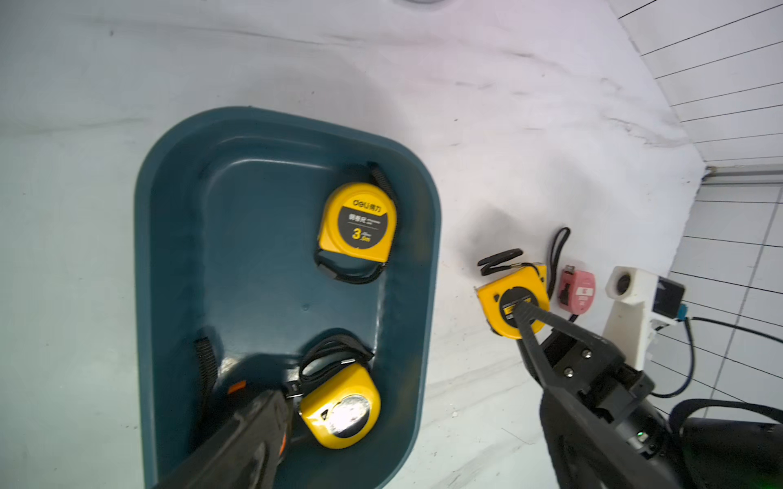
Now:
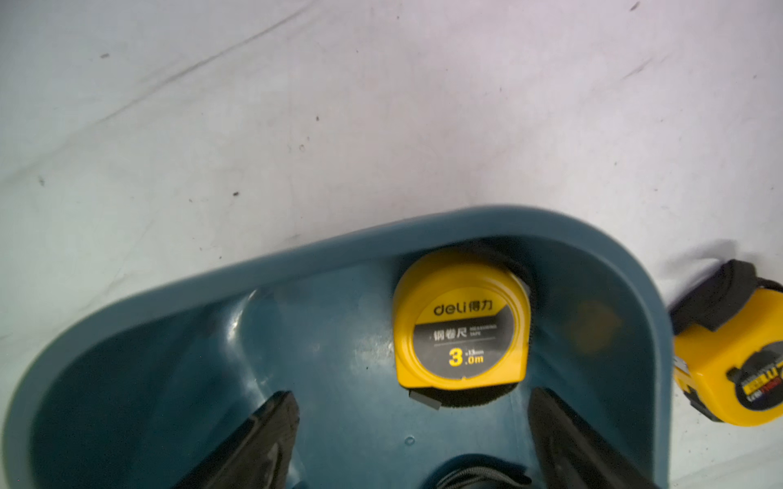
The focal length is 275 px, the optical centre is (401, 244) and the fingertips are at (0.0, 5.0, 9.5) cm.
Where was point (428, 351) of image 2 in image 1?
[344, 224]
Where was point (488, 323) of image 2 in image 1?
[376, 219]
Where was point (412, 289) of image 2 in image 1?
[340, 192]
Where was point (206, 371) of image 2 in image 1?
[188, 204]
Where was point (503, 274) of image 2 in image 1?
[388, 199]
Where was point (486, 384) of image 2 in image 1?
[367, 257]
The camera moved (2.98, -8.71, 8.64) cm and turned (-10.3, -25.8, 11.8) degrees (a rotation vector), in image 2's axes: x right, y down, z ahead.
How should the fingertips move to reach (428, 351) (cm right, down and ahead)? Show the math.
In image 1: (344, 224)
Lens distortion: small
With the camera's turn undone = (344, 224) rotated by (10.3, 25.8, -11.8) degrees = (461, 172)
Disparity in y = 172 - 351 = -179 px
Pixels from centre = 172 - 244 = -72 px
Depth = (focal length · move down - pixels from centre · move ahead) / disparity = (275 · (-8.71) - (-72) · 8.64) / (-179) = (-2395.25 - (-622.08)) / (-179) = -1773.17 / (-179) = 9.9 cm
Right of the camera ≈ 1.0 cm
Down from the camera ≈ 3.6 cm
From the fingertips = (right, down, depth) - fingertips = (1.0, 3.6, 9.9) - (0.0, 5.0, 9.5) = (1.0, -1.4, 0.4) cm
Would closing now pinch that exact spot? maybe
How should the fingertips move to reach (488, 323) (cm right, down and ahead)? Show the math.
In image 1: (376, 219)
Lens distortion: small
With the camera's turn undone = (376, 219) rotated by (10.3, 25.8, -11.8) degrees = (494, 157)
Disparity in y = 157 - 323 = -166 px
Pixels from centre = 157 - 244 = -87 px
Depth = (focal length · move down - pixels from centre · move ahead) / disparity = (275 · (-8.71) - (-87) · 8.64) / (-166) = (-2395.25 - (-751.68)) / (-166) = -1643.57 / (-166) = 9.9 cm
Right of the camera ≈ 3.1 cm
Down from the camera ≈ 2.7 cm
From the fingertips = (right, down, depth) - fingertips = (3.1, 2.7, 9.9) - (0.0, 5.0, 9.5) = (3.1, -2.3, 0.4) cm
Would closing now pinch that exact spot? no
